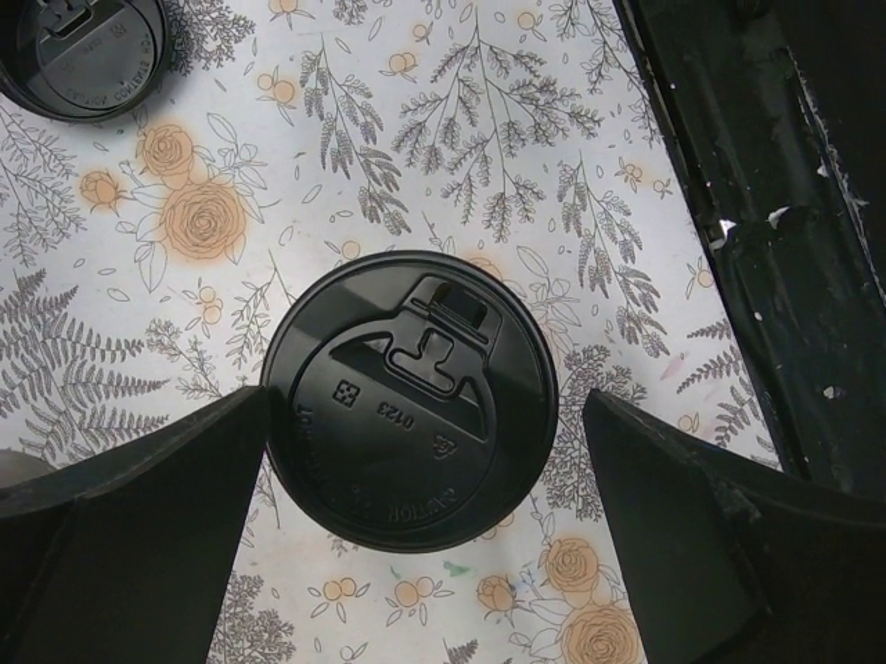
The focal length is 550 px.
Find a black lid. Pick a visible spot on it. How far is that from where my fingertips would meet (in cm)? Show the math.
Where the fingertips would meet: at (427, 402), depth ≈ 14.9 cm
Black lid: at (410, 376), depth ≈ 15.1 cm
Forward = object depth − fingertip depth = 15.1 − 14.9 = 0.2 cm
Right of the fingertips ≈ -0.5 cm
Down from the fingertips ≈ -0.7 cm
Distance = √(forward² + right² + down²) = √(0.2² + (-0.5)² + (-0.7)²) = 0.9 cm
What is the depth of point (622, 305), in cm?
27.1
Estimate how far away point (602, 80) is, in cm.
27.5
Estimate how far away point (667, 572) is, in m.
0.10
